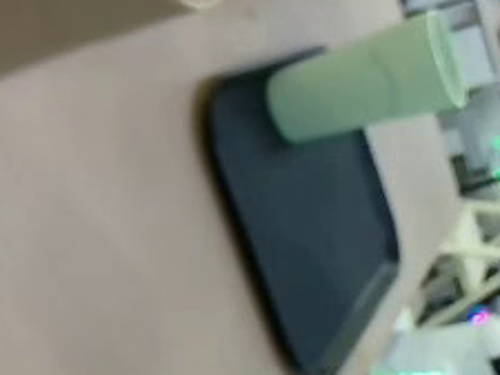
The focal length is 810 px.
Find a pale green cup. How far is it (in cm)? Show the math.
Location: (396, 72)
Edge pixels: (352, 42), (374, 124)
Span in pixels = sqrt((374 - 352)**2 + (124 - 42)**2) = 85 px
True span ~ 7.1 cm
Distance = focal length * true span / span in pixels = 810 * 7.1 / 85 = 67.7 cm
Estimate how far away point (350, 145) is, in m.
0.864
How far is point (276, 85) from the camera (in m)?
0.697
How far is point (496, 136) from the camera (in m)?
3.049
